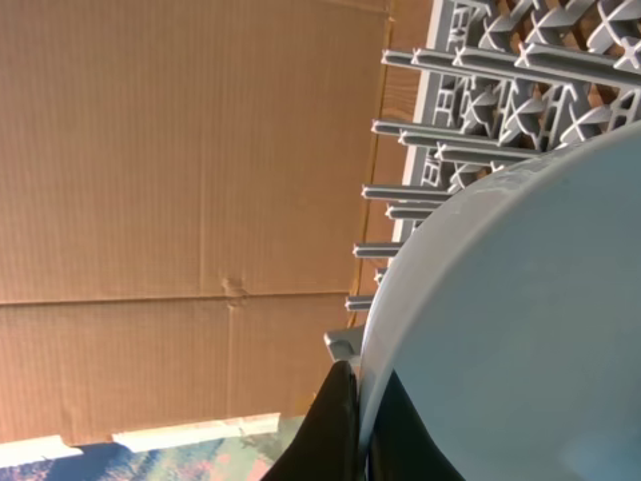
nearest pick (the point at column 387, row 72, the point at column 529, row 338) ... the point at column 529, row 338
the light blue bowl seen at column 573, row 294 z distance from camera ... 11 cm
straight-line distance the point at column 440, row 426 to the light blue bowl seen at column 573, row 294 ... 5 cm
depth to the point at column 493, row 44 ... 30 cm
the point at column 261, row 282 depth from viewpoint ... 61 cm
